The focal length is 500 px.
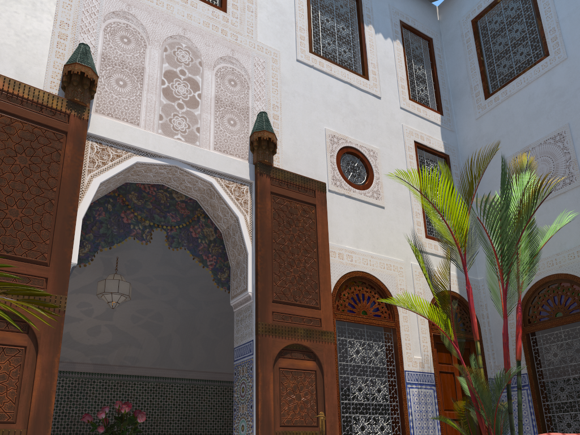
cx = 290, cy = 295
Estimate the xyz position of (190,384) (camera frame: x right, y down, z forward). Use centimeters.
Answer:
(-103, 93, 516)

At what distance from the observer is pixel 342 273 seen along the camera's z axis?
11.8ft

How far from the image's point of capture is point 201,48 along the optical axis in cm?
347

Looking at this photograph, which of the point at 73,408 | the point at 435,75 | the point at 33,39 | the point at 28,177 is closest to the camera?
the point at 28,177

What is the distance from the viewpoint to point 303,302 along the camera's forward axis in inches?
128

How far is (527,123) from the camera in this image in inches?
168

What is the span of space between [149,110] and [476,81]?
3.31 meters

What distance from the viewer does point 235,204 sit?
10.7ft

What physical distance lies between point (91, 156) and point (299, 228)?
1.38m

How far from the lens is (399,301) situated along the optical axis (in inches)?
124

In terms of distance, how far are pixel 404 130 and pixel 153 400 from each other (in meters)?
3.50

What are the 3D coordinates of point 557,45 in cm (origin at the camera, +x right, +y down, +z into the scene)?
(222, -208, 412)

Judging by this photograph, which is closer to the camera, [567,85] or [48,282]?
[48,282]

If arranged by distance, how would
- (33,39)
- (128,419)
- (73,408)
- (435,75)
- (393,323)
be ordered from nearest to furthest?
(33,39), (128,419), (393,323), (73,408), (435,75)

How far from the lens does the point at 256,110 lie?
359 centimetres

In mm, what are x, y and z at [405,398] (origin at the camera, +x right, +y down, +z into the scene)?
(833, 741, 3585)

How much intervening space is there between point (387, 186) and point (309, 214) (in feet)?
3.25

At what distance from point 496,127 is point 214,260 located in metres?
2.96

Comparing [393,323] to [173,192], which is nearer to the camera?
[173,192]

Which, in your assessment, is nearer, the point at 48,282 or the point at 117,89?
the point at 48,282

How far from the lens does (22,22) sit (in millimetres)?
2828

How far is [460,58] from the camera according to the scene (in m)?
5.05

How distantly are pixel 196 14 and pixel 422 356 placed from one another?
2996 millimetres
